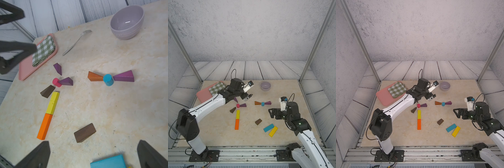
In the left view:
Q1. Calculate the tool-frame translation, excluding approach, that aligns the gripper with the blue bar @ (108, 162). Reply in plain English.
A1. That's 33 millimetres right and 167 millimetres down.

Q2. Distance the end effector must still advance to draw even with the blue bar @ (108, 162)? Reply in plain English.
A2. Estimated 70 millimetres.

